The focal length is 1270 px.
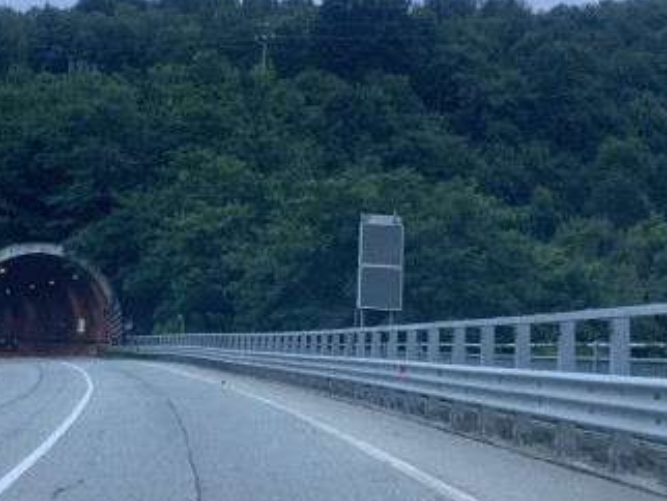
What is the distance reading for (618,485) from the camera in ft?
36.0

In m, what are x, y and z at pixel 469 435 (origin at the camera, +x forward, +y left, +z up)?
(16.50, -1.72, -2.35)

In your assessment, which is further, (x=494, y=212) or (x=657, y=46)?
(x=657, y=46)

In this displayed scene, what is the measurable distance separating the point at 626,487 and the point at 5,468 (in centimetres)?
576

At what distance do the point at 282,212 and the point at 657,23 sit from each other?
87.3ft

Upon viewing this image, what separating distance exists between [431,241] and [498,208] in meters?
9.67

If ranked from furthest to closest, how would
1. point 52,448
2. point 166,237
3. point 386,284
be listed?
1. point 166,237
2. point 386,284
3. point 52,448

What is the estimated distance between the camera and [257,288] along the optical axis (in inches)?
2536

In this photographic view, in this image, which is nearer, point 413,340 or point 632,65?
point 413,340

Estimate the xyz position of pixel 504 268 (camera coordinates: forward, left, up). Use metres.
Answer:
(54.22, -7.18, -0.72)

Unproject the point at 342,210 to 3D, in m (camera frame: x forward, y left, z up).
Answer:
(60.18, -0.43, 1.92)

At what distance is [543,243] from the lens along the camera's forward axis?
6015 centimetres

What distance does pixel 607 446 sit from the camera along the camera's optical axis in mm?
13149

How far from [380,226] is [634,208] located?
32019 mm

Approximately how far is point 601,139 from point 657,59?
5543mm

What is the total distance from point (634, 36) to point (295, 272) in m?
30.5

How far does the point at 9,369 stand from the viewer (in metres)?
48.1

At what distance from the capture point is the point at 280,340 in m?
38.3

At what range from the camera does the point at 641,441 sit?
39.8 feet

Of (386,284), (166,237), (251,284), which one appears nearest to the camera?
(386,284)

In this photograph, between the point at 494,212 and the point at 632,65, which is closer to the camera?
the point at 494,212

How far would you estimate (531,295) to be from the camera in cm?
5244

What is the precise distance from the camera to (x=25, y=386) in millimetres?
31601
